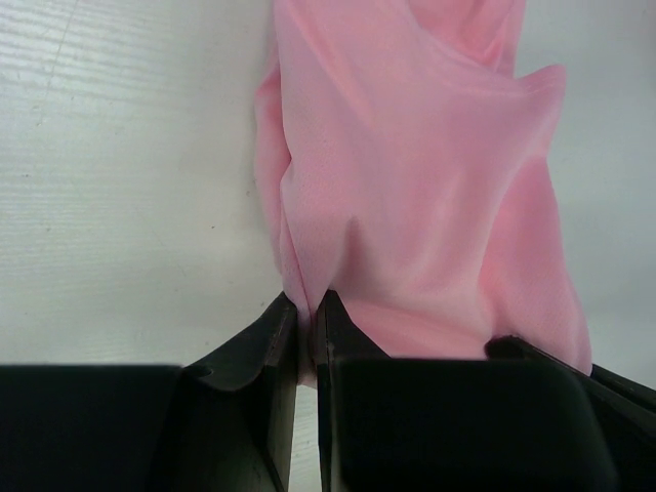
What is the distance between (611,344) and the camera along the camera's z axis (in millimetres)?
434

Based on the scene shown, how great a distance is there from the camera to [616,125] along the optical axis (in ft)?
1.218

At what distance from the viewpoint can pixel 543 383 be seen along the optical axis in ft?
0.109

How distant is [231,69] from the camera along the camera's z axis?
0.705ft

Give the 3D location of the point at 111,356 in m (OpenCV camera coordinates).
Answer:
(-0.115, 0.056, 0.215)

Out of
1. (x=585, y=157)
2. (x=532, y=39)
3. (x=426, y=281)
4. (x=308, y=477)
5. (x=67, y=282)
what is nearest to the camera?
(x=426, y=281)

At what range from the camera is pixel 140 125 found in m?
0.201

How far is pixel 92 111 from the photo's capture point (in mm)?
191

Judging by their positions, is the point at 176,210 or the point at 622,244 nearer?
the point at 176,210

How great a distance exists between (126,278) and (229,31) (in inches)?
5.59

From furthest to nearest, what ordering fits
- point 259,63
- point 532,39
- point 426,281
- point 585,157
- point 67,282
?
point 585,157 > point 532,39 > point 259,63 > point 67,282 > point 426,281

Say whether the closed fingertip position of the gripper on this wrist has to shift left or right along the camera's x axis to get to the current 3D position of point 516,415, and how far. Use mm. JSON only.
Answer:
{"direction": "right", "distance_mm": 21}

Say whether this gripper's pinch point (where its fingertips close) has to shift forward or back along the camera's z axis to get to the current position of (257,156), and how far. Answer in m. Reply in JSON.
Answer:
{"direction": "forward", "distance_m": 0.077}

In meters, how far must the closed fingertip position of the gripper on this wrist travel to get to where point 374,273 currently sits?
0.028

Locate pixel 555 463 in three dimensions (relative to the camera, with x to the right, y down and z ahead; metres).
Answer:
(0.017, 0.016, 0.029)

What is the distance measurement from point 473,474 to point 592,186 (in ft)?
1.401

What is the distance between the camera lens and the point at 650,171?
0.408 metres

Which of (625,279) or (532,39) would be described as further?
(625,279)

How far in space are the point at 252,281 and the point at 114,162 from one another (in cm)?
9.8

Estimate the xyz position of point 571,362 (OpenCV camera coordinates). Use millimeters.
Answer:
(98, 43, 156)

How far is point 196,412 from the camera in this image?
47 millimetres

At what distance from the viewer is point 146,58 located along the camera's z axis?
0.197m

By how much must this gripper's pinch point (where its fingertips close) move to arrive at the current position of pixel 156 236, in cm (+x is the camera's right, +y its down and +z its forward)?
(-8.4, -2.6, 6.5)

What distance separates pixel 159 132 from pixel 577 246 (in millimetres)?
373

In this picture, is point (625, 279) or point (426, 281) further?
point (625, 279)

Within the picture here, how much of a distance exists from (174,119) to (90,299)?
10.3cm
